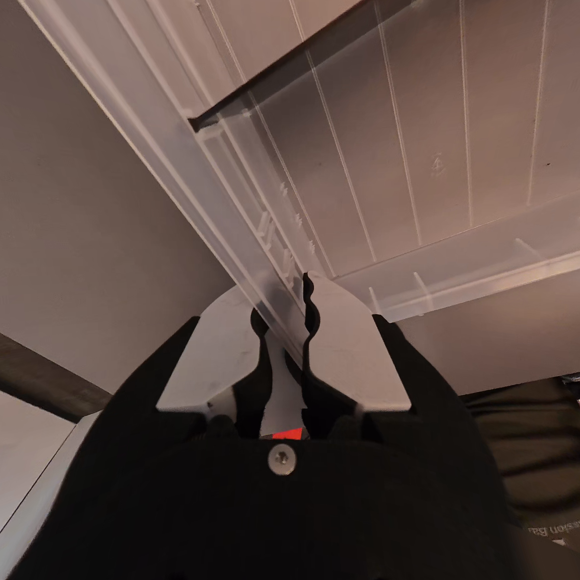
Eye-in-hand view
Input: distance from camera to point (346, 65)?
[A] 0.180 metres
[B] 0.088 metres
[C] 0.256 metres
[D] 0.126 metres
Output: [D] 0.126 metres
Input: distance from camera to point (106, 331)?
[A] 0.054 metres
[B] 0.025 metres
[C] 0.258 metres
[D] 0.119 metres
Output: [C] 0.258 metres
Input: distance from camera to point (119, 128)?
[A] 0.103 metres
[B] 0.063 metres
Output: [B] 0.063 metres
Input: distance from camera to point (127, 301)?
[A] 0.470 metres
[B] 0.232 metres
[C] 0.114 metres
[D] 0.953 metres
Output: [B] 0.232 metres
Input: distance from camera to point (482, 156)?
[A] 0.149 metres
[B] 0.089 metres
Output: [A] 0.149 metres
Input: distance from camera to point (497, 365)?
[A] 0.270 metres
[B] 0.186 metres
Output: [A] 0.270 metres
